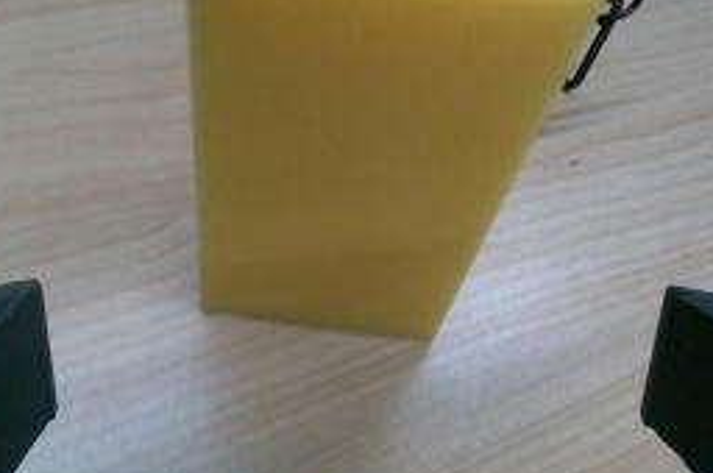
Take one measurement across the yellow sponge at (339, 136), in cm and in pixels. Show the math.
Actual size ≈ 6.8 cm
Endpoints: (196, 136), (533, 136)
Apparent size = 533 - 196 = 337 px
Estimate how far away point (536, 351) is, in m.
0.181
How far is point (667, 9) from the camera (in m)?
0.320
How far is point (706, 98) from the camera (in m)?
0.272
